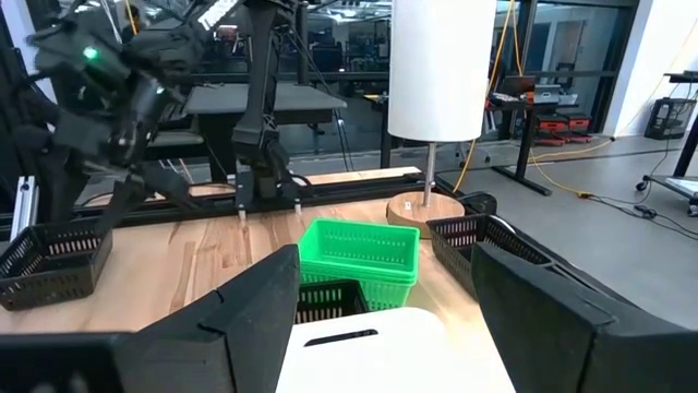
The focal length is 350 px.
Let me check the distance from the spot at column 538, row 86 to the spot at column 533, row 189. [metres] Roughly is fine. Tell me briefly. Roughly 0.9 metres in a straight line.
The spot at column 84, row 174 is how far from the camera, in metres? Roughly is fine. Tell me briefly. I'd estimate 0.4 metres.
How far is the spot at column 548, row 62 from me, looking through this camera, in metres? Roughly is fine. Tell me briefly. I'd say 3.9 metres.
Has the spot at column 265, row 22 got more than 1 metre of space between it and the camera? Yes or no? no
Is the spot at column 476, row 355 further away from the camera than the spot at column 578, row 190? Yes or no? no
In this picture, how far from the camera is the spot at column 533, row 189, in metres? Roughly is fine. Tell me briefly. The camera is 3.2 metres from the spot at column 533, row 189.
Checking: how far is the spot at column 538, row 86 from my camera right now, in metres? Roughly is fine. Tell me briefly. Roughly 2.8 metres.
